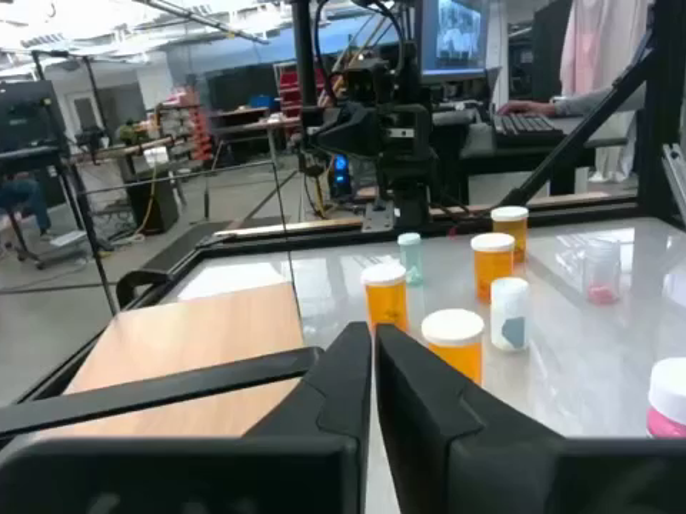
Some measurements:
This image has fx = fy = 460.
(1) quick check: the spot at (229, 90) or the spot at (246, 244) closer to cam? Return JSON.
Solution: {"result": "spot at (246, 244)"}
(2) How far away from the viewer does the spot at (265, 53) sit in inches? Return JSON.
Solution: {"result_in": 167.5}
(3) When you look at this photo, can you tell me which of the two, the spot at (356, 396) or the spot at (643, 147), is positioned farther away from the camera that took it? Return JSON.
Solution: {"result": "spot at (643, 147)"}
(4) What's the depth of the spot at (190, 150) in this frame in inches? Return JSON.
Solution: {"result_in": 164.6}
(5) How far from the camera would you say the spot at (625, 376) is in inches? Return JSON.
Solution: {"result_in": 15.1}
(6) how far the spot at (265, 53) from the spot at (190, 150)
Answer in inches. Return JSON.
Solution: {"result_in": 44.5}
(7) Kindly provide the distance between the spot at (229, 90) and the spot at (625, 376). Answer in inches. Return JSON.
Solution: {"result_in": 169.6}
